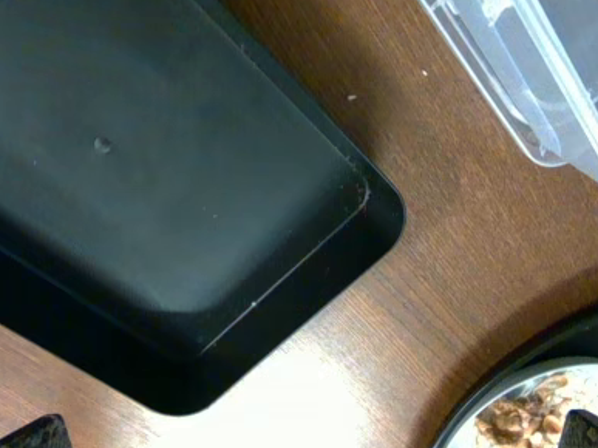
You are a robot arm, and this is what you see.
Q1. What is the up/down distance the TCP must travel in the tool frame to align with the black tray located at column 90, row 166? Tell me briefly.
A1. 0.5 centimeters up.

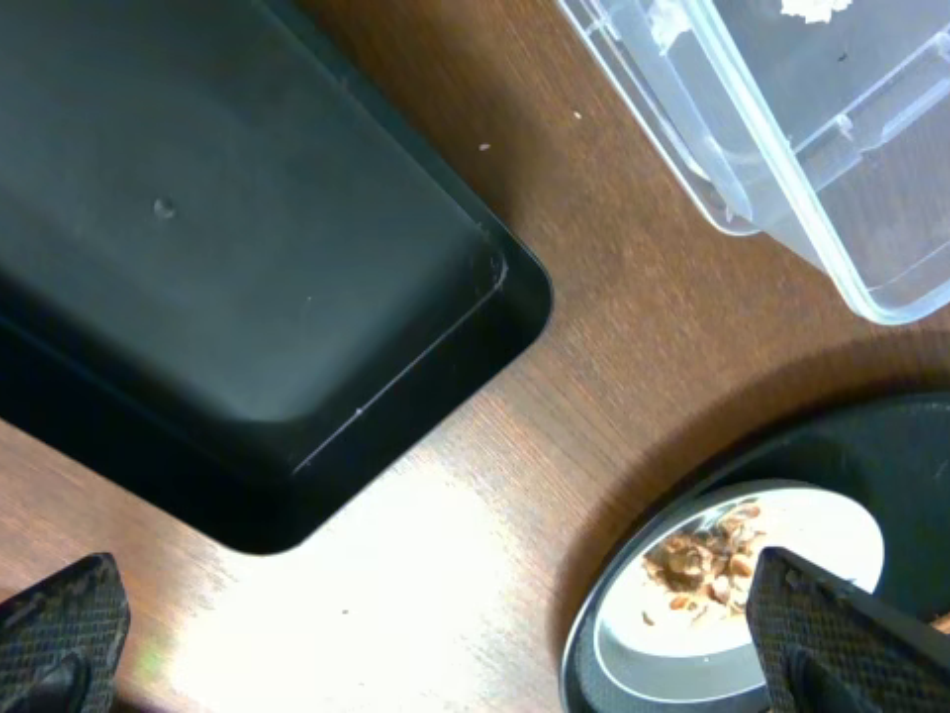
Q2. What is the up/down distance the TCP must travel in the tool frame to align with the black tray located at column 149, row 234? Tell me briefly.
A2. 0.5 centimeters up.

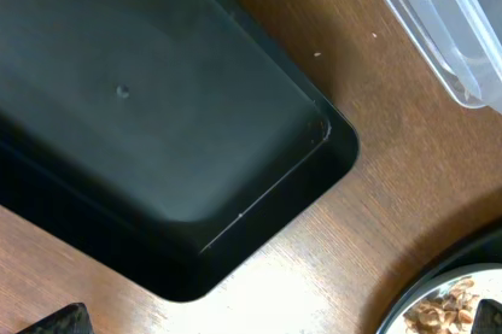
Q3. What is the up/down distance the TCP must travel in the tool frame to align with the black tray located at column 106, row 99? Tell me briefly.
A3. 0.8 centimeters up.

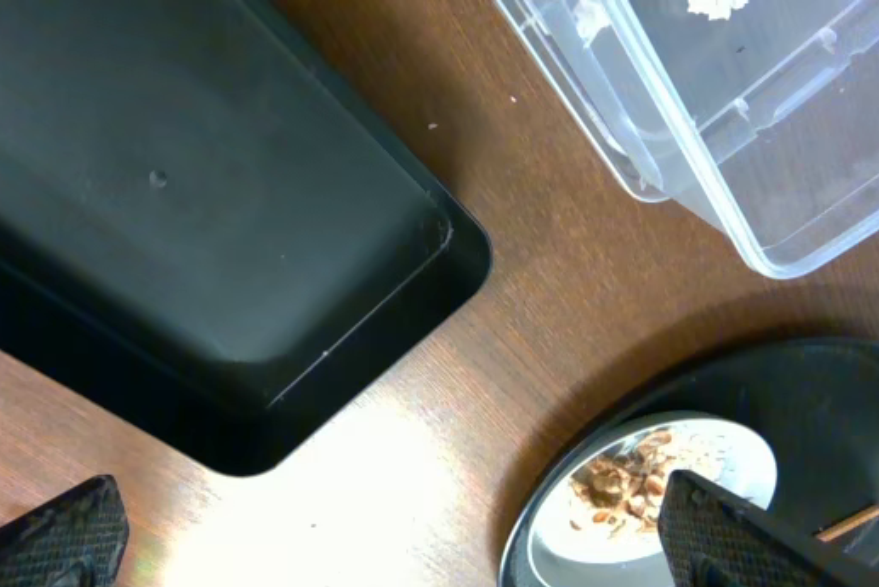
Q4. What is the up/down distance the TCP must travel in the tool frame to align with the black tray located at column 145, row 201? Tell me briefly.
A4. 0.5 centimeters up.

